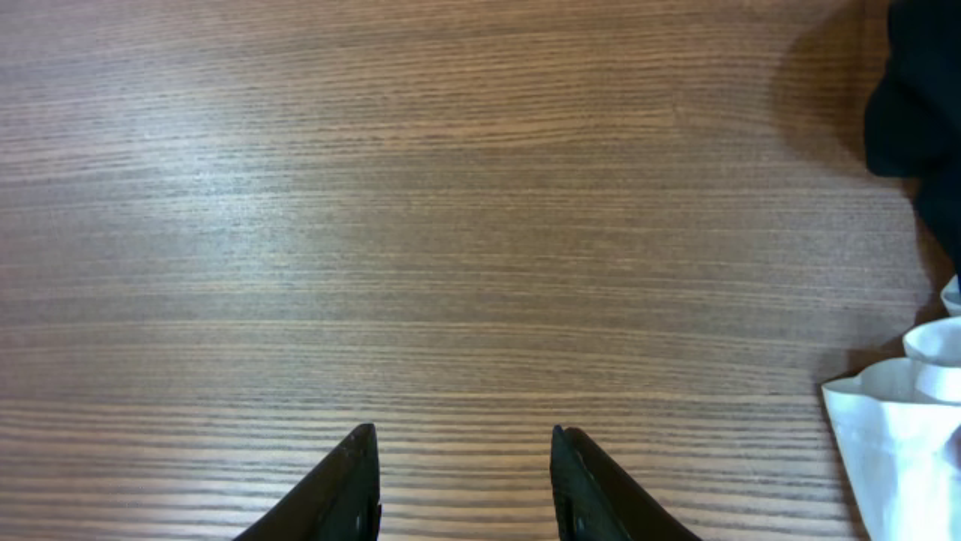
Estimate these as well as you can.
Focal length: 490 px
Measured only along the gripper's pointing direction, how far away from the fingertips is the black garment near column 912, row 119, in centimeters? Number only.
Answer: 12.3
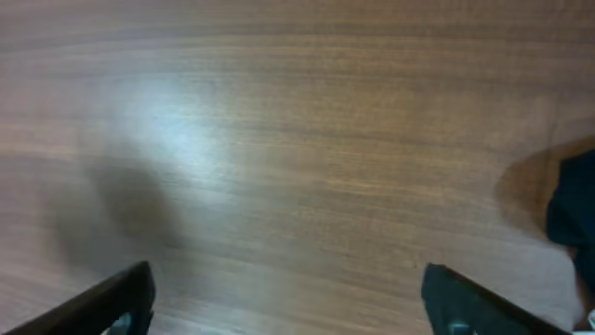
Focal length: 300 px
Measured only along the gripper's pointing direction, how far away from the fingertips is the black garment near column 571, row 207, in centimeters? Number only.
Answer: 10.4
